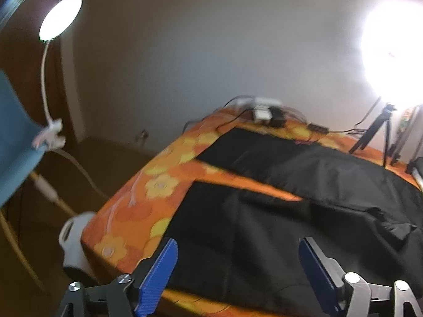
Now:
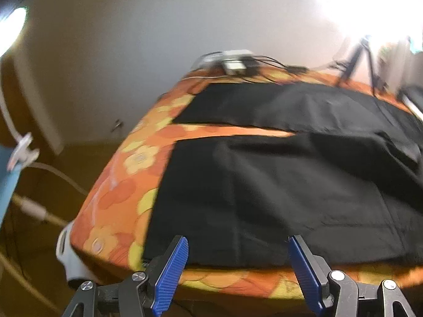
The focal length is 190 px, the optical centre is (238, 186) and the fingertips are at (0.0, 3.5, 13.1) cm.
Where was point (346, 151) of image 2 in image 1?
[337, 224]
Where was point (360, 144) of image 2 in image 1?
[351, 220]
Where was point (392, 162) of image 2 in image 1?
[375, 240]
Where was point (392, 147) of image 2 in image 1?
[380, 226]
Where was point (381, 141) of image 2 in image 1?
[370, 220]
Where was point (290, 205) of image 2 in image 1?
[276, 261]
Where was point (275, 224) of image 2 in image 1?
[259, 275]
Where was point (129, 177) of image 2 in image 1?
[148, 200]
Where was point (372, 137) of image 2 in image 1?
[363, 215]
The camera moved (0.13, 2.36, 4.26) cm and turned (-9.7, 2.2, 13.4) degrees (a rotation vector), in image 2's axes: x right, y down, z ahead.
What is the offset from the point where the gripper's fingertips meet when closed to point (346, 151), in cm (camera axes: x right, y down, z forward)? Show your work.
Same point in image 1: (337, 224)
Lens distortion: too large to triangulate
Estimated depth ≈ 21.2 cm
Right of the camera ≈ 13.7 cm
Down from the camera ≈ -4.4 cm
Offset = (right, down, depth) - fingertips = (13.7, -4.4, 21.2) - (0.0, 3.5, 13.1) = (13.7, -7.9, 8.1) cm
Between the fingers? no
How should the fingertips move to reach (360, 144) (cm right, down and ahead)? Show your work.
Same point in image 1: (351, 220)
Lens distortion: too large to triangulate
Estimated depth ≈ 20.4 cm
Right of the camera ≈ 15.6 cm
Down from the camera ≈ -5.3 cm
Offset = (right, down, depth) - fingertips = (15.6, -5.3, 20.4) - (0.0, 3.5, 13.1) = (15.6, -8.8, 7.3) cm
Between the fingers? no
